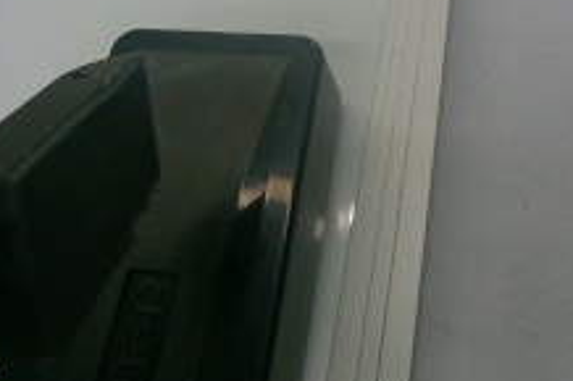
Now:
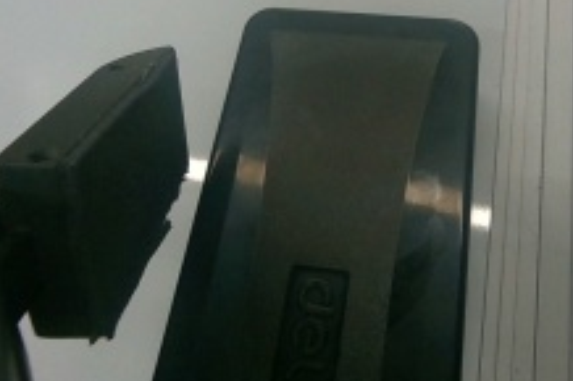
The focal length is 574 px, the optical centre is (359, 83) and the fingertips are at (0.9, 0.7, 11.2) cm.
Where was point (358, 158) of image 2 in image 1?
[198, 168]
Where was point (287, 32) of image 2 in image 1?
[148, 51]
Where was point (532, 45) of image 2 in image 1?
[403, 58]
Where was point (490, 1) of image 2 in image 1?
[370, 16]
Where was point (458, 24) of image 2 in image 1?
[306, 40]
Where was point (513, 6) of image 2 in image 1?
[392, 20]
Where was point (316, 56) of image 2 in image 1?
[172, 73]
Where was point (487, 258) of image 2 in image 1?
[346, 262]
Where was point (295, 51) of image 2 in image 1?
[154, 68]
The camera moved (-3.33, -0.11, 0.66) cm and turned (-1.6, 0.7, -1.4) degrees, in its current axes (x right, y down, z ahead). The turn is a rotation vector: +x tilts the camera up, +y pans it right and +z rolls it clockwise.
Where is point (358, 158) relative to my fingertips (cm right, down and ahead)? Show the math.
Same point in image 1: (198, 168)
Lens distortion: small
With the camera's turn undone = (198, 168) rotated by (1.6, -0.7, 1.4) degrees = (189, 148)
Shift in x = 189 - 358 = -169 px
Pixels from centre = 189 - 359 = -170 px
Depth = (focal length * move right - pixels from centre * move ahead) / shift = (574 * (-3.33) - (-170) * 0.66) / (-169) = (-1911.42 - (-112.2)) / (-169) = -1799.22 / (-169) = 10.6 cm
Right of the camera = (x - centre x) * depth / focal length = (358 - 359) * 10.6 / 574 = 0.0 cm
Down from the camera = (y - centre y) * depth / focal length = (158 - 83) * 10.6 / 574 = 1.4 cm
From the fingertips = (right, down, depth) - fingertips = (0.0, 1.4, 10.6) - (0.9, 0.7, 11.2) = (-0.9, 0.7, -0.6) cm
Between the fingers? yes
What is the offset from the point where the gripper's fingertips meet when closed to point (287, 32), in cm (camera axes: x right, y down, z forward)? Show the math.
Same point in image 1: (148, 51)
Lens distortion: small
With the camera's turn undone = (148, 51) rotated by (1.6, -0.7, 1.4) degrees = (141, 29)
Shift in x = 141 - 287 = -146 px
Pixels from centre = 141 - 359 = -218 px
Depth = (focal length * move right - pixels from centre * move ahead) / shift = (574 * (-3.33) - (-218) * 0.66) / (-146) = (-1911.42 - (-143.88)) / (-146) = -1767.54 / (-146) = 12.1 cm
Right of the camera = (x - centre x) * depth / focal length = (287 - 359) * 12.1 / 574 = -1.5 cm
Down from the camera = (y - centre y) * depth / focal length = (32 - 83) * 12.1 / 574 = -1.1 cm
From the fingertips = (right, down, depth) - fingertips = (-1.5, -1.1, 12.1) - (0.9, 0.7, 11.2) = (-2.4, -1.8, 0.9) cm
Between the fingers? maybe
